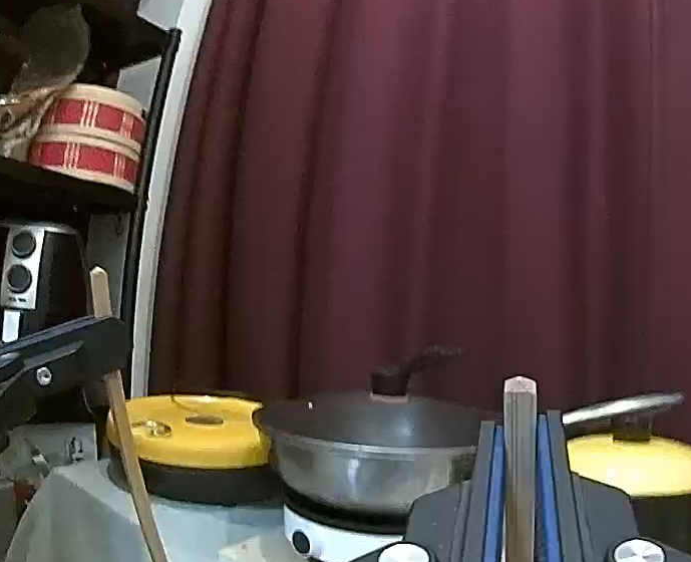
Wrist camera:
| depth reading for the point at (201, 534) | 0.699m |
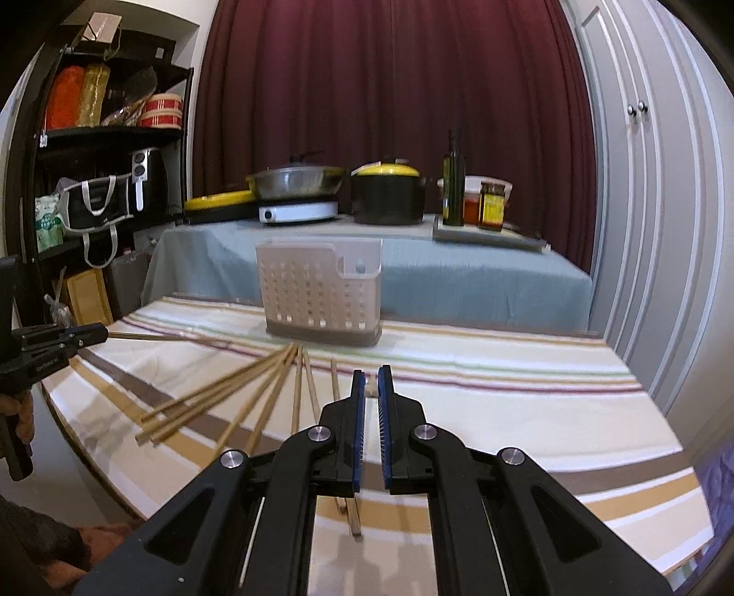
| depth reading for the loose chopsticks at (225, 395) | 0.287m |
